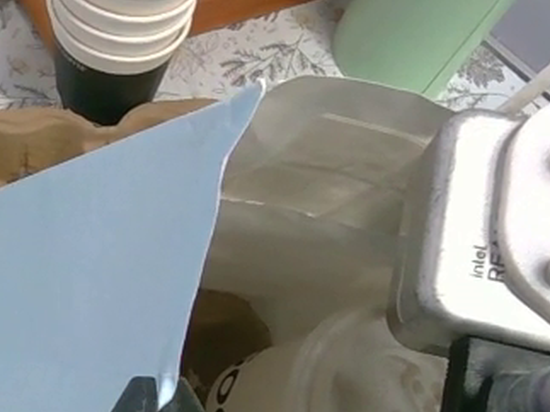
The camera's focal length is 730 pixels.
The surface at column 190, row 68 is 0.0 inches above the table.
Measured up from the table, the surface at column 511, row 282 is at 13.9 inches.
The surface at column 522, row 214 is 14.0 inches above the table.
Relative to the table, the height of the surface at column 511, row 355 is 13.7 inches.
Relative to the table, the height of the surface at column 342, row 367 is 7.6 inches.
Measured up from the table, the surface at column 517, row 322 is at 13.8 inches.
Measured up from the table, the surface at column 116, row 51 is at 4.4 inches.
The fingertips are 12.0 inches off the table.
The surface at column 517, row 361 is 13.7 inches above the table.
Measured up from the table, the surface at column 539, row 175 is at 14.1 inches.
